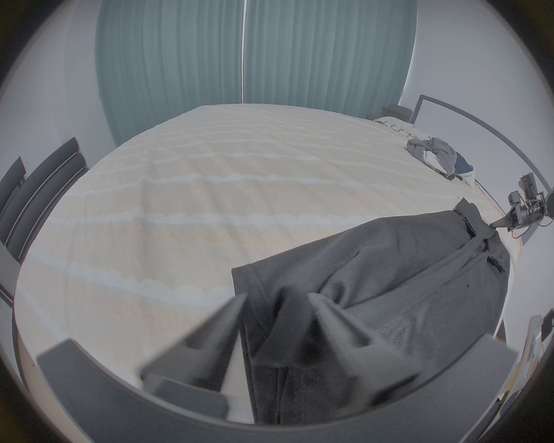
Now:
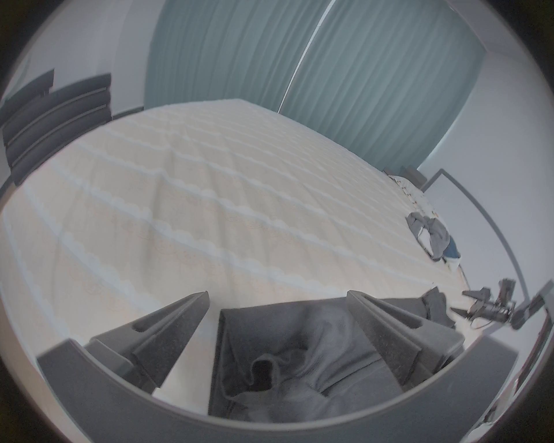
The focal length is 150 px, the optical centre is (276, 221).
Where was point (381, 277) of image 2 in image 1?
[404, 199]
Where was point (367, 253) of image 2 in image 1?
[378, 181]
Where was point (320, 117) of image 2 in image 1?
[285, 92]
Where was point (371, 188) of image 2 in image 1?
[359, 132]
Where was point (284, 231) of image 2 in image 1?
[280, 181]
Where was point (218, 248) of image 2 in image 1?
[215, 215]
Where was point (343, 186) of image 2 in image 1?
[329, 135]
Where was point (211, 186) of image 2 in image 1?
[195, 171]
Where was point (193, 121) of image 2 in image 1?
[163, 136]
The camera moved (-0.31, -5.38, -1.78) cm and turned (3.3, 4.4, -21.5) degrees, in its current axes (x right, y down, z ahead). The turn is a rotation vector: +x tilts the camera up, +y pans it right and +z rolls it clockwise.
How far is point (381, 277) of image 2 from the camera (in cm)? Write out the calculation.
In image 1: (404, 199)
Lens distortion: too large to triangulate
Depth by eye ≈ 23.9 cm
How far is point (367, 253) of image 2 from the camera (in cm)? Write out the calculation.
In image 1: (378, 181)
Lens distortion: too large to triangulate
Depth by eye ≈ 27.0 cm
